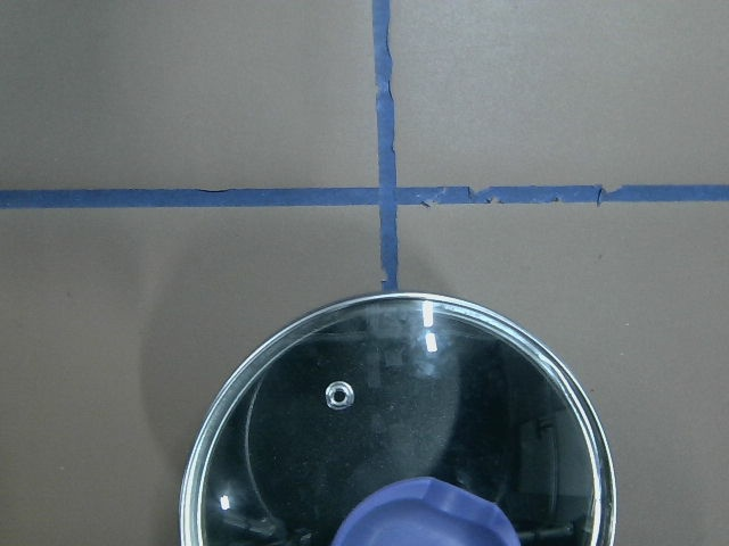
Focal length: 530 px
Question: how far away is the spot at pixel 90,350 from the camera in this shot
(1) 13.6cm
(2) 28.6cm
(3) 6.5cm
(4) 3.1cm
Answer: 2

Question: How far is the spot at pixel 246,104 from the spot at pixel 477,291?
(1) 11.0cm
(2) 38.4cm
(3) 16.6cm
(4) 25.3cm
Answer: 3

Question: Camera distance of the spot at pixel 246,104?
(1) 29.1cm
(2) 14.6cm
Answer: 1

Question: How long would a straight line from the spot at pixel 556,222 to the spot at pixel 460,173 be?
(1) 12.4cm
(2) 6.3cm
(3) 3.2cm
(4) 24.7cm
Answer: 2

Question: Check whether the distance from the camera to the spot at pixel 27,193 exceeds 10cm.
(1) Yes
(2) No
Answer: 1

Question: Estimate the camera's range to the spot at pixel 594,18.
(1) 55.5cm
(2) 30.7cm
(3) 181.4cm
(4) 100.3cm
Answer: 2

Question: Kindly provide the distance between the spot at pixel 594,18 and the spot at pixel 27,193.
(1) 33.2cm
(2) 20.3cm
(3) 54.1cm
(4) 12.5cm
Answer: 1

Question: Depth to the spot at pixel 477,291, please.
(1) 21.3cm
(2) 30.3cm
Answer: 2

